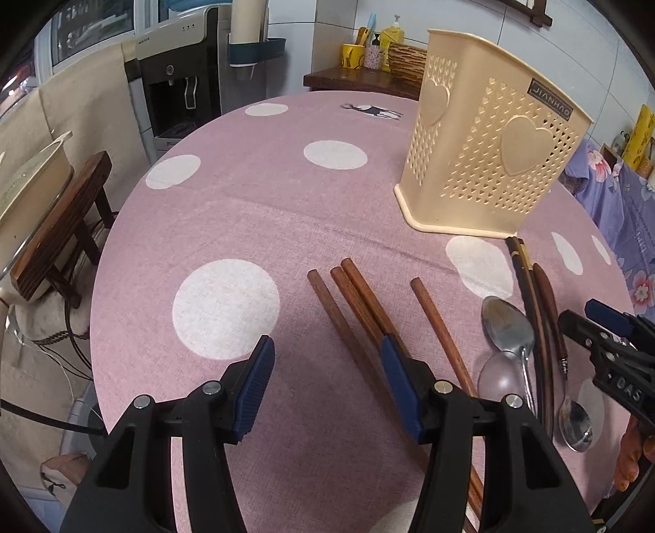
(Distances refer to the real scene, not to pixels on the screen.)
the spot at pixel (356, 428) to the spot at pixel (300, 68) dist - 34.3 inches
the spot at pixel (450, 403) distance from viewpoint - 2.5 inches
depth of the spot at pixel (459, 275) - 6.6 inches
